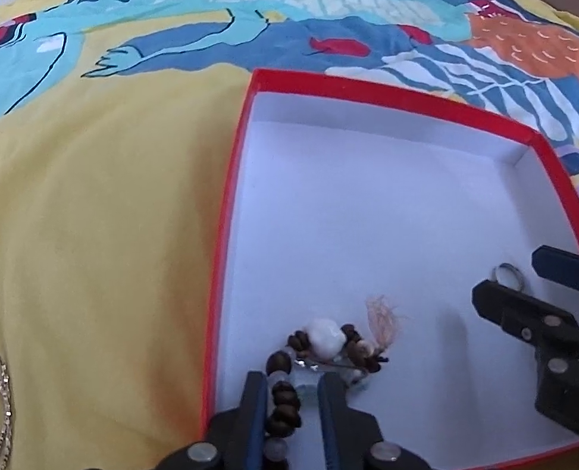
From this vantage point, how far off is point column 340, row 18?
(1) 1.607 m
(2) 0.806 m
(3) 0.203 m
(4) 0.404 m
4
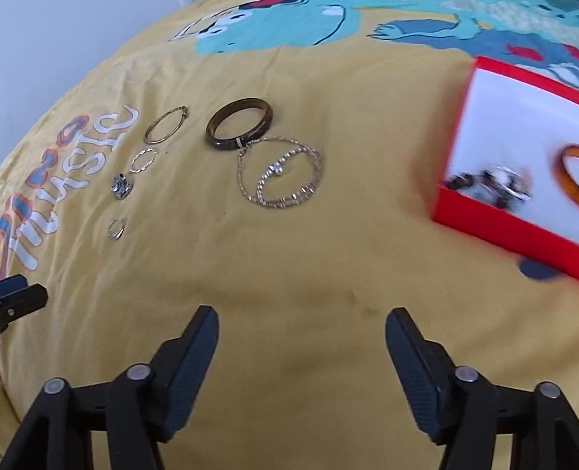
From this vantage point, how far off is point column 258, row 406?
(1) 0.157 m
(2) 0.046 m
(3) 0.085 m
1
